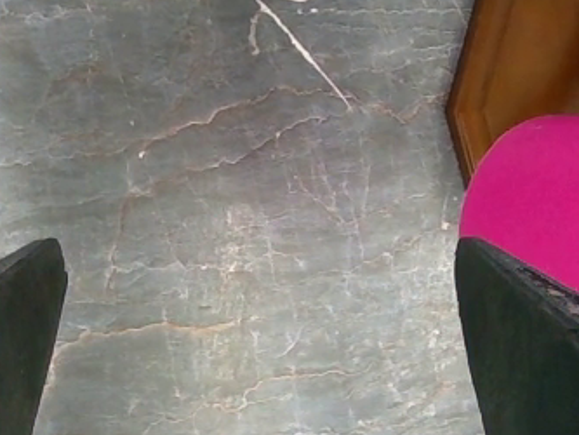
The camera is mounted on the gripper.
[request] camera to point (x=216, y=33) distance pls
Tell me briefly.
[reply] The depth is 29.5 cm.
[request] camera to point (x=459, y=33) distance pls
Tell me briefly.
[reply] The depth is 33.9 cm.
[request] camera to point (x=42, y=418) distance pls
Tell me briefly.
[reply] The depth is 29.6 cm.
